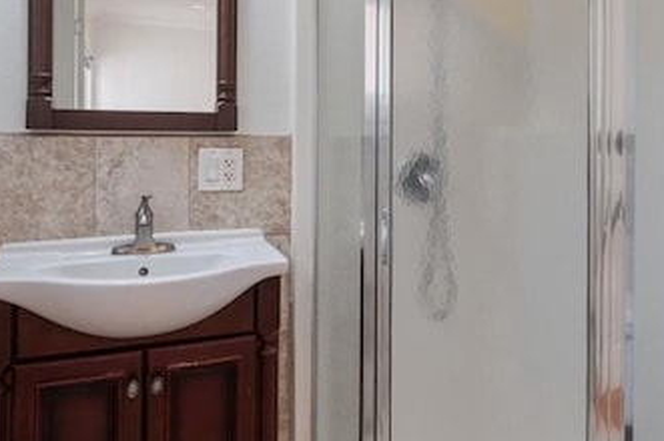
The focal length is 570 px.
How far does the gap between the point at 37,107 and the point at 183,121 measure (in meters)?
0.36

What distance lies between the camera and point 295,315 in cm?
181

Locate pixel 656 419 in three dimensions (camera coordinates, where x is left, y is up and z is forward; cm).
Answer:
(-73, -45, 124)

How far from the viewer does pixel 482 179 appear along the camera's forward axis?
4.71 feet

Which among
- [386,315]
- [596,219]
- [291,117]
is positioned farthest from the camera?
[291,117]

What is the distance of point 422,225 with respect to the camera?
1467 mm

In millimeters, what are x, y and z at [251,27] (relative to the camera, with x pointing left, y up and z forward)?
(234, 586, 1694)

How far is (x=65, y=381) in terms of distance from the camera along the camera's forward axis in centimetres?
131

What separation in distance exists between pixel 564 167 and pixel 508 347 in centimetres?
51

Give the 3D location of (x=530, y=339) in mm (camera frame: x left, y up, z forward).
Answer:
(-514, -302, 1433)

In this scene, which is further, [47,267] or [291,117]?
[291,117]

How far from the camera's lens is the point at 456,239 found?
1481 millimetres

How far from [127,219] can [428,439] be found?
101 centimetres

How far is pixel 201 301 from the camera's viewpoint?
1306 mm

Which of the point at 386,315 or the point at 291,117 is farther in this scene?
the point at 291,117

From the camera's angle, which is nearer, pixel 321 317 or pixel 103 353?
pixel 103 353

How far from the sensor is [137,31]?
160cm

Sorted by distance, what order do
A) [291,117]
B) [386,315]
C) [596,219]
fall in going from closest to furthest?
1. [596,219]
2. [386,315]
3. [291,117]

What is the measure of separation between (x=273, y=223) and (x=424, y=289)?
1.71 ft

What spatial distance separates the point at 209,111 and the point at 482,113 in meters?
0.78

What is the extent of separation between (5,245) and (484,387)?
130cm

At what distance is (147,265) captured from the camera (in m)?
1.51

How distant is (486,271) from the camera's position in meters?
1.49
